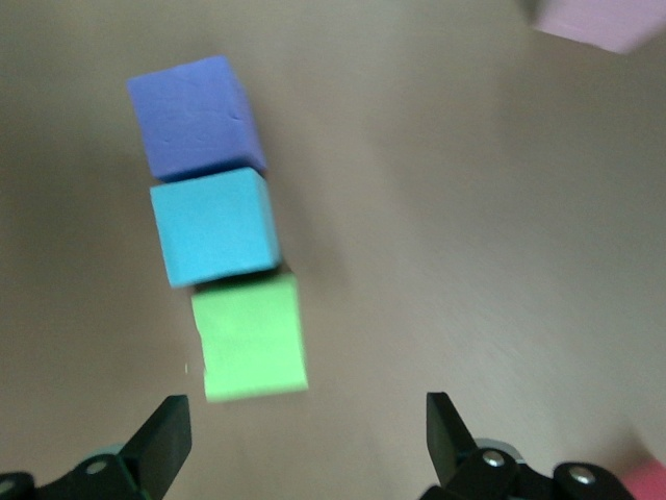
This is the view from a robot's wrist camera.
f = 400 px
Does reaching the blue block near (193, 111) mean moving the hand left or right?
From what I can see, left.

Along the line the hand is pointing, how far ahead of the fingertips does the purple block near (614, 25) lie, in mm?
Approximately 136 mm.

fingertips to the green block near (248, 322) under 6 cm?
No

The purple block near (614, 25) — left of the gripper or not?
No

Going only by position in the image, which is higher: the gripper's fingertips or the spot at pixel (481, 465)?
In the image, the gripper's fingertips appear higher than the spot at pixel (481, 465).

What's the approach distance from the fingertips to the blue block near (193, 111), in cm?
About 8.8 cm along the axis.

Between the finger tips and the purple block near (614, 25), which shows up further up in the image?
In the image, the purple block near (614, 25) appears further up.

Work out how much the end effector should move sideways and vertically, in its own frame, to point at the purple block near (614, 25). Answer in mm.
It's 206 mm right and 202 mm up in the gripper's frame.

